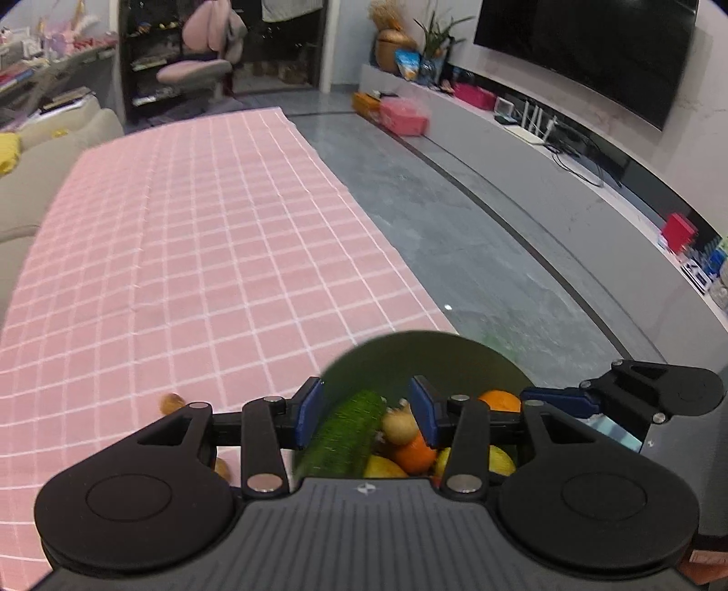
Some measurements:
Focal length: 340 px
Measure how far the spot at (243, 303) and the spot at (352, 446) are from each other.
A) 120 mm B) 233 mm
B)
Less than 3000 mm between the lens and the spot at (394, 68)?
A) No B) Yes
B)
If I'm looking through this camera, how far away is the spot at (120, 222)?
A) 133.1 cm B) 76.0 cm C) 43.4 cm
C)
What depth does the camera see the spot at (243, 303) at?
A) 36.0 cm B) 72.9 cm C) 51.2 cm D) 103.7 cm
A)
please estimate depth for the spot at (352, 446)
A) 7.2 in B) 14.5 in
A)
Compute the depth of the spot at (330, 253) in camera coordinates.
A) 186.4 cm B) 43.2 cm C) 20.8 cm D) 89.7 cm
B)
